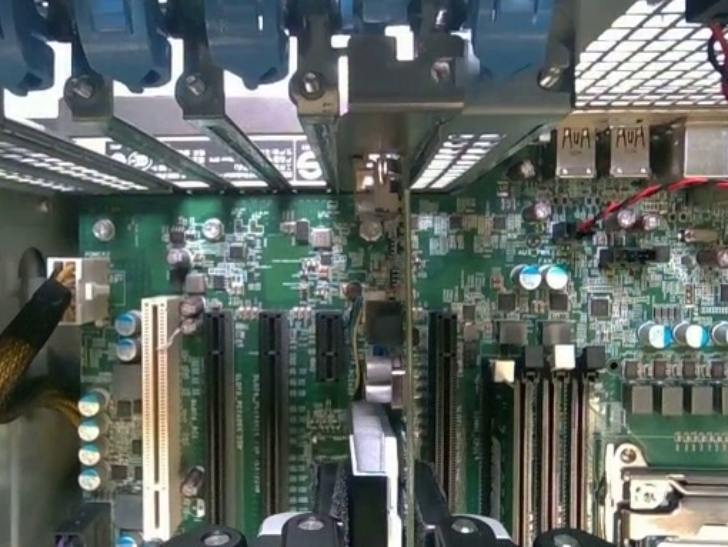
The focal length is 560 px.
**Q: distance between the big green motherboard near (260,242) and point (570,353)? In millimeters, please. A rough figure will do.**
115

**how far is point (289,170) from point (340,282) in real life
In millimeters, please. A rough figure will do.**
45

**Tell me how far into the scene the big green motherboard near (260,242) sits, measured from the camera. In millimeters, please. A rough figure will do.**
208

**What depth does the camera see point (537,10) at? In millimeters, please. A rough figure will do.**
83

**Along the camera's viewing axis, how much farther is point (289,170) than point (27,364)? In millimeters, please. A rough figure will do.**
57

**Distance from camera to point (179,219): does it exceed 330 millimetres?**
no

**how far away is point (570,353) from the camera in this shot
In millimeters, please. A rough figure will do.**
191

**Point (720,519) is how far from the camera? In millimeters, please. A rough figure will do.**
205

